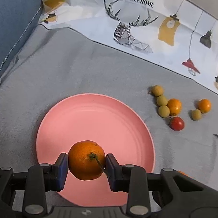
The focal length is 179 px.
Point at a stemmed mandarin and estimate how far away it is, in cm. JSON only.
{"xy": [86, 160], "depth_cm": 13.1}
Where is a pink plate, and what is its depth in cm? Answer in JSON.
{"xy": [80, 117], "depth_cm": 31.2}
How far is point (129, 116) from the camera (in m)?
0.322
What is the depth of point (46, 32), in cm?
41.1
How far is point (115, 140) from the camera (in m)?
0.307
